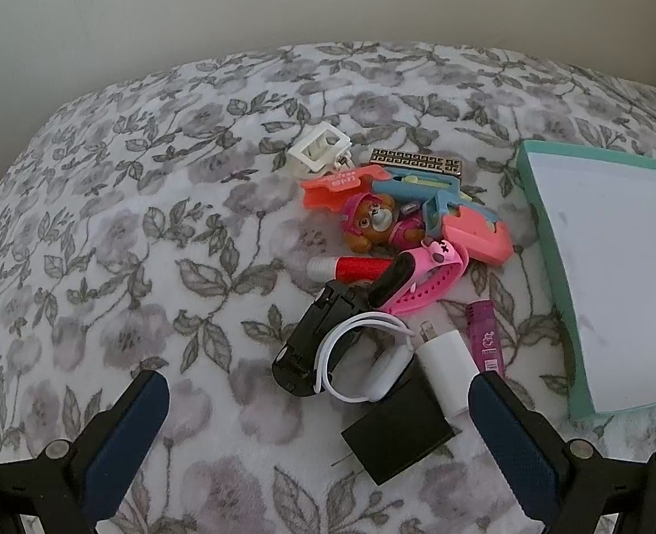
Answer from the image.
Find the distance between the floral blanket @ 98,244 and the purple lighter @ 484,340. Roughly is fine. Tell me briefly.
Just about 37 centimetres.
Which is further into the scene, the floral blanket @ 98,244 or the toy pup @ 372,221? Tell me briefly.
The floral blanket, by depth.
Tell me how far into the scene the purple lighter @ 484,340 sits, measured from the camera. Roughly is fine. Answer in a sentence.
I'd say 21 centimetres.
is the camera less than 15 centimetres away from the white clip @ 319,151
No.
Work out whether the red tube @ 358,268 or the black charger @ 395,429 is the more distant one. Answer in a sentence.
The red tube is the more distant one.
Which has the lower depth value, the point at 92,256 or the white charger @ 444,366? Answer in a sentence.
The white charger @ 444,366 is closest.
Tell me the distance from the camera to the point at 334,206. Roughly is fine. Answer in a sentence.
The depth is 28 centimetres.
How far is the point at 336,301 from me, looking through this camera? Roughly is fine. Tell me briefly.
22 centimetres, roughly.
